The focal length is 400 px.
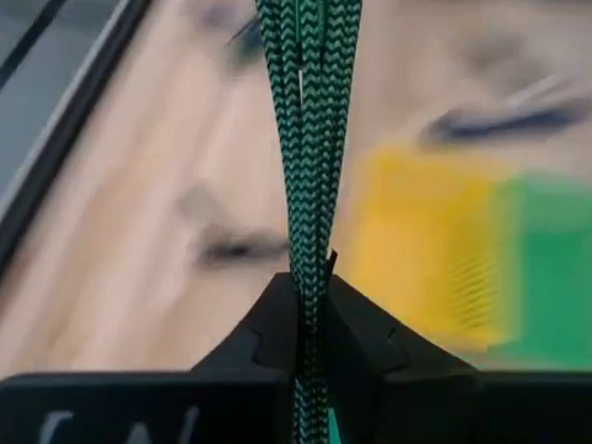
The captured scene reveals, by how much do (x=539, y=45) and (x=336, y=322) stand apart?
0.596 metres

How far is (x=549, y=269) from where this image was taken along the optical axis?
375mm

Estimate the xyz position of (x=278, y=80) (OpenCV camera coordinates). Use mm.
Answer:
(-4, -31, 87)

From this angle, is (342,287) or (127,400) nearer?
(127,400)

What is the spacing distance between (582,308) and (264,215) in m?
0.294

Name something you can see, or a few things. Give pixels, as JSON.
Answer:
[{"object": "green braided cable", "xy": [306, 323]}]

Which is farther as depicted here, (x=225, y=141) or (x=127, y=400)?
(x=225, y=141)

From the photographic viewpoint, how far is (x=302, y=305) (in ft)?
0.301

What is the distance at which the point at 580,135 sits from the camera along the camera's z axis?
464 millimetres

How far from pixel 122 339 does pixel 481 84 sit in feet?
1.574

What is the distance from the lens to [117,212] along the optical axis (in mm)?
373

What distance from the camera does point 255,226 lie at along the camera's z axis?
0.378 meters

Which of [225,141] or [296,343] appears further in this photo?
[225,141]

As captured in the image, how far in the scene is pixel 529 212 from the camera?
371 mm

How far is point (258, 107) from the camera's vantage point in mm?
446

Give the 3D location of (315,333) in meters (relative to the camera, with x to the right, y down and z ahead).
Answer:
(0.004, 0.026, 0.092)

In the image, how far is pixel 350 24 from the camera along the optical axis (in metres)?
0.084

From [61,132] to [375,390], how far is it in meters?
0.444
